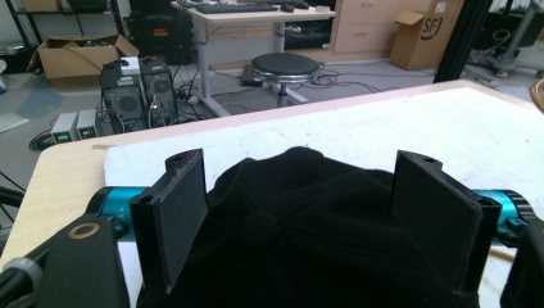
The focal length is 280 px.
Is it the case that the point at x=162, y=42 is closer to the camera than the point at x=42, y=91? Format: JSON
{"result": false}

How far from the camera would you say the point at x=290, y=98 is (metres)? Format: JSON
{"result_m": 1.94}

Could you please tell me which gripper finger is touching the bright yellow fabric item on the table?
The fabric item on the table is actually black, not bright yellow.

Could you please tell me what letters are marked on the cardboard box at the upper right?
The letters SF

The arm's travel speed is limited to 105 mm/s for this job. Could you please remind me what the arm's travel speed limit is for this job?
The arm's travel speed is limited to 105 mm/s.

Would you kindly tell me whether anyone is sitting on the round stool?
No, nobody is sitting on the stool.

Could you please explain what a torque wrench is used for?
A torque wrench is used to tighten a bolt or nut to a specific torque.

